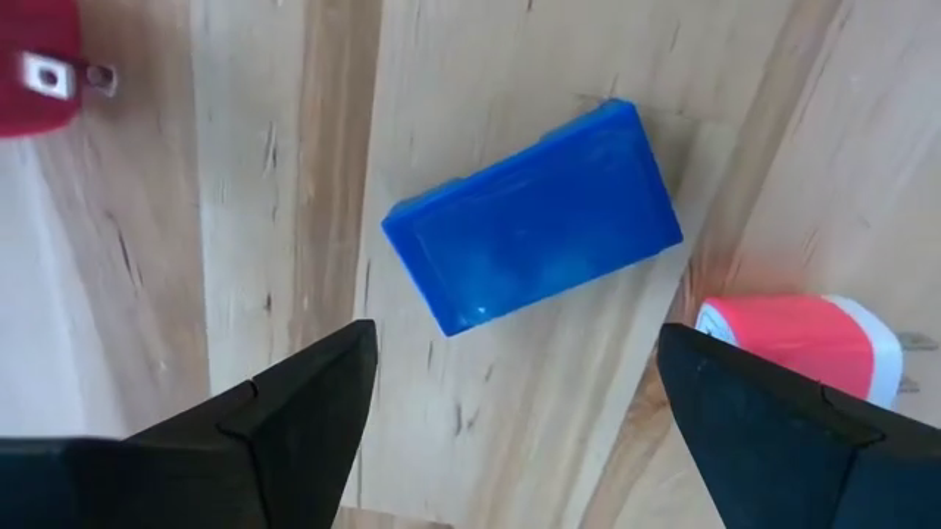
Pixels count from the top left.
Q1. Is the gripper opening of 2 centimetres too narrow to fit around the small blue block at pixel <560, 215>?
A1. yes

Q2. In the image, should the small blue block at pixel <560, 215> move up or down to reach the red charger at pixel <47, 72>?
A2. up

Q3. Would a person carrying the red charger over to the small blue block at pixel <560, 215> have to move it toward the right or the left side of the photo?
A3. right

